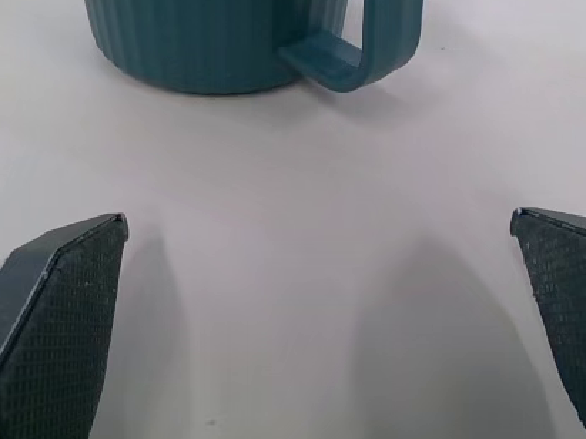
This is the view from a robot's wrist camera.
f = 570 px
Q: Range to the point at (263,300)?
A: roughly 4.3 inches
Q: How far is it from the point at (312,319) over to the point at (217,280)?
A: roughly 0.8 inches
Q: Which is the far one, the point at (27,399) or the point at (274,278)?
A: the point at (274,278)
Q: Checking: how far is the point at (217,280) from my camera right now?
A: roughly 4.4 inches
